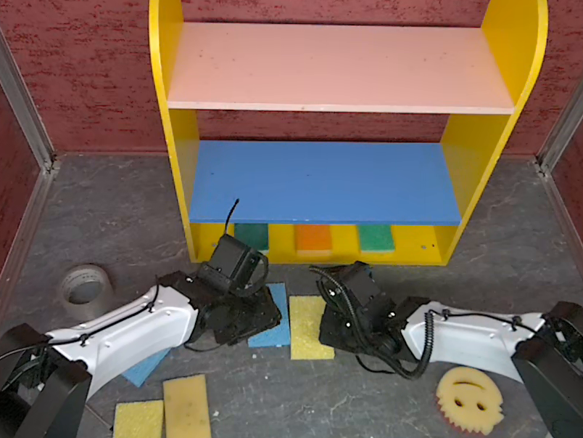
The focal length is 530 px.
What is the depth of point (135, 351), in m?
0.550
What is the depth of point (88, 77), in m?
1.104
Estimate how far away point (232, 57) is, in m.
0.805
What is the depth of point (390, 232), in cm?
107.7
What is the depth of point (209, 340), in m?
0.818
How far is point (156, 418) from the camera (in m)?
0.840
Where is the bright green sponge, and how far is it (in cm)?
(375, 238), 105.6 cm
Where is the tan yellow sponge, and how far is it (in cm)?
(186, 406), 84.9 cm
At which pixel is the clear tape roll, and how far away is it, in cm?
(82, 285), 100.8 cm
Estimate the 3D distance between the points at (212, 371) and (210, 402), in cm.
5.6
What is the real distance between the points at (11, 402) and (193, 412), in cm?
41.8
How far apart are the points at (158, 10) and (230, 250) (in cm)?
32.6
